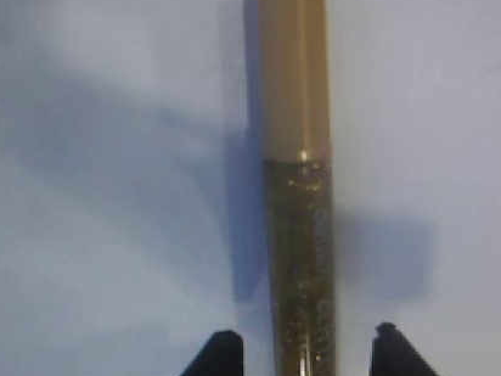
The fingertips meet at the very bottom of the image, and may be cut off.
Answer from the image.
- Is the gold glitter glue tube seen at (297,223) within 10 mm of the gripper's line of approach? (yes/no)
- no
